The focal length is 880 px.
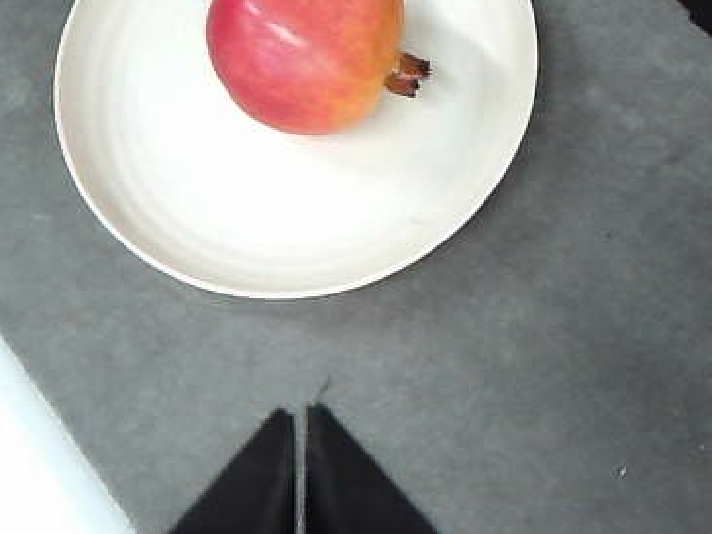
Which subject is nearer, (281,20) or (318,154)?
(281,20)

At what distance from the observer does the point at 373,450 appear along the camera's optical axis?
0.346 meters

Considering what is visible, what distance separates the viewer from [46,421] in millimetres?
353

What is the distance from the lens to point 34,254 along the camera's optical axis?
1.235 ft

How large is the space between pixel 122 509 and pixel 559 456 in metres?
0.168

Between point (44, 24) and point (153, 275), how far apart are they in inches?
5.41

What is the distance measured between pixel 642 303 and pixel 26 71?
287mm

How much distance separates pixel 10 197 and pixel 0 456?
112 millimetres

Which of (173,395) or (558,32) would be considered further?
(558,32)

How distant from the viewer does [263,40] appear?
308mm

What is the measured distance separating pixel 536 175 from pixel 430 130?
0.047m

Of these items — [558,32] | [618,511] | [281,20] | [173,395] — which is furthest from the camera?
[558,32]

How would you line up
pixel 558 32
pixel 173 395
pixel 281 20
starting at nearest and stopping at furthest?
pixel 281 20 → pixel 173 395 → pixel 558 32

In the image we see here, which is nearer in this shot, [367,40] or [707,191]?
[367,40]

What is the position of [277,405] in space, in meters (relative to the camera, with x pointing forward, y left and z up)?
(0.353, 0.031, -0.055)

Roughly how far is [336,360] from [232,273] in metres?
0.054

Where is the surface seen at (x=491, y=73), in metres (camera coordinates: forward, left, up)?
(0.366, -0.056, 0.080)

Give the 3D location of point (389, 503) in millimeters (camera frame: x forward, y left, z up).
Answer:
(97, -3, -25)

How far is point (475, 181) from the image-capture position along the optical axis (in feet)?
1.151

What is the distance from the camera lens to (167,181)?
1.222ft

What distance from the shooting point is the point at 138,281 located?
370mm

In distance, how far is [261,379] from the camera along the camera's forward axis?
1.169 ft

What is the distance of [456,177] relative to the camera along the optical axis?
357 millimetres
